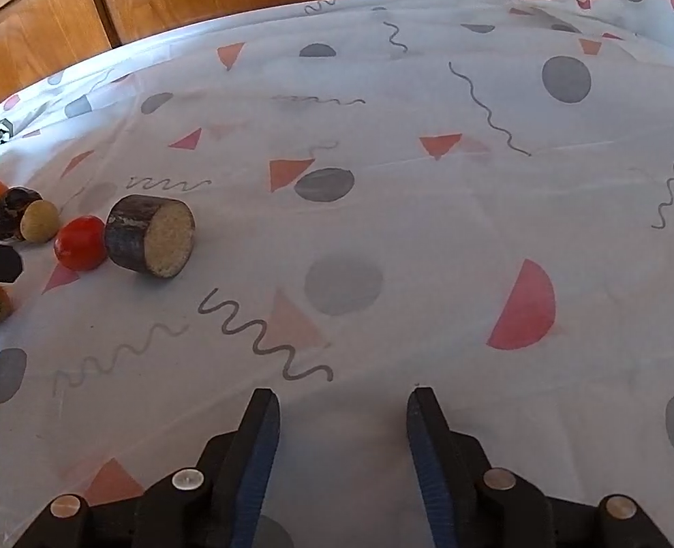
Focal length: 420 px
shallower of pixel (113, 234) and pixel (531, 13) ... Pixel (113, 234).
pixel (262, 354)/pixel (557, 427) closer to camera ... Pixel (557, 427).
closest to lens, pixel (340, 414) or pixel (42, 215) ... Pixel (340, 414).
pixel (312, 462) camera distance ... 11.6cm.
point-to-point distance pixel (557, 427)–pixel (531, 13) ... 42.3cm.
